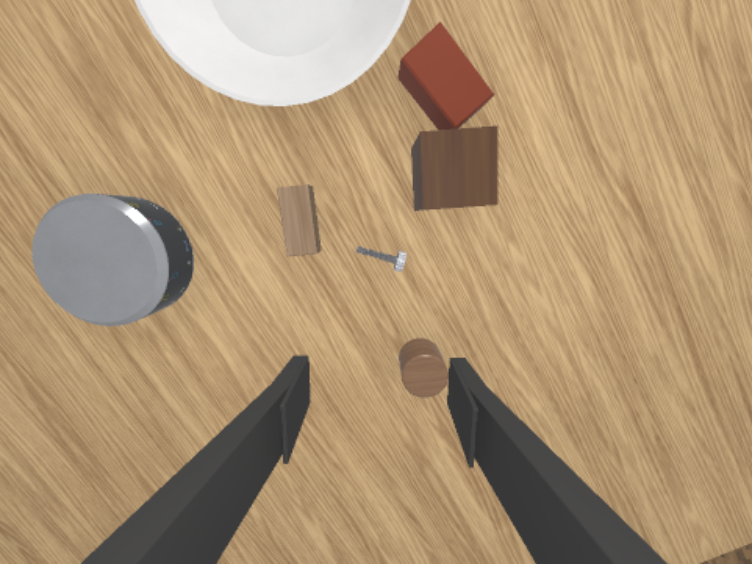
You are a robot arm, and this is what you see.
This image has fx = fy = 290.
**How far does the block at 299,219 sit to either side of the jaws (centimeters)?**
5.3 centimeters left

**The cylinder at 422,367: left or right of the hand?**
right

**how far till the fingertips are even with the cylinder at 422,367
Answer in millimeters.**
69 millimeters

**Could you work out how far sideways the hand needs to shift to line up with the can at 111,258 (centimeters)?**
16.5 centimeters left

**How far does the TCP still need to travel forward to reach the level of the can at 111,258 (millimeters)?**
61 millimeters

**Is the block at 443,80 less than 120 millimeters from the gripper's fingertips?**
no

